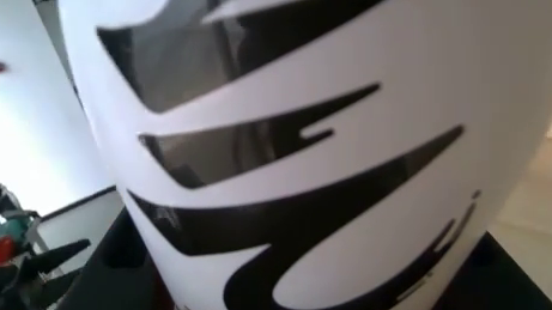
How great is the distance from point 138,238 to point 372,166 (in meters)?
0.060

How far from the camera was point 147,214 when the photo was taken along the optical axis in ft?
0.208

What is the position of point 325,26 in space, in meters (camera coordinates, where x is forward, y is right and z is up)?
(0.044, 0.005, 0.014)

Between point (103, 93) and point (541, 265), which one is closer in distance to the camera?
point (103, 93)

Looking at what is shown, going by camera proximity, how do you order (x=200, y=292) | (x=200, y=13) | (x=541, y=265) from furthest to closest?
1. (x=541, y=265)
2. (x=200, y=292)
3. (x=200, y=13)

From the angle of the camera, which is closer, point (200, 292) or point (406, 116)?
point (406, 116)

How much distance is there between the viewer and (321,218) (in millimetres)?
56

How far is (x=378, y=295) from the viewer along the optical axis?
67 mm

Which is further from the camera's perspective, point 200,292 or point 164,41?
point 200,292

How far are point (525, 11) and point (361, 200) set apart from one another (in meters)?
0.029

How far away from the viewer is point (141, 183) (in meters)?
0.059

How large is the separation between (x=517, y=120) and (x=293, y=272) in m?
0.038

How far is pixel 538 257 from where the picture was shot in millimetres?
402

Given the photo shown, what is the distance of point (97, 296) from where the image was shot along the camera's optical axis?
0.074m

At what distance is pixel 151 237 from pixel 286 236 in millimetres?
25

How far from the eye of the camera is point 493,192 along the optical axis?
0.061 meters

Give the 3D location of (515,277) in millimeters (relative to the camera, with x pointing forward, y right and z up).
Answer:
(81, 48, -25)

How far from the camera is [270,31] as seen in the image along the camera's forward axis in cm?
4.4

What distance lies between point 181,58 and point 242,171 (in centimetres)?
1.6

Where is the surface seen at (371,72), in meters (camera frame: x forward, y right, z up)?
(0.046, 0.011, 0.009)

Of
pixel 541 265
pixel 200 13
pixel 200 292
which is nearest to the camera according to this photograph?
pixel 200 13

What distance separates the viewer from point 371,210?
0.183 feet

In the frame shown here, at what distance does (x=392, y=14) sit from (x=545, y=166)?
0.605 meters
